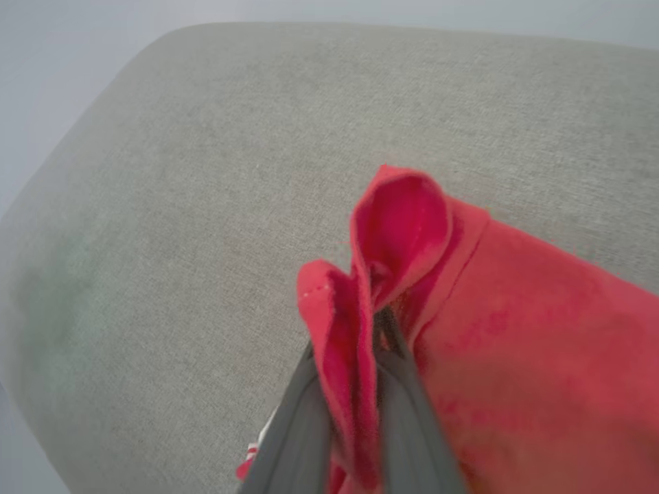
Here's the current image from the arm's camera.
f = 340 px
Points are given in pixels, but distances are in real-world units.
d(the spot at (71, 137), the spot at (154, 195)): 266mm
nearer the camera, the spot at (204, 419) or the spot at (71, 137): the spot at (204, 419)
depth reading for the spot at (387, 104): 262mm
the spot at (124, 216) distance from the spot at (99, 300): 78mm
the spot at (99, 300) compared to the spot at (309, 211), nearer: the spot at (309, 211)
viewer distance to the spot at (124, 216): 322mm
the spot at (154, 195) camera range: 316mm
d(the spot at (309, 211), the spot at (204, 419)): 148mm
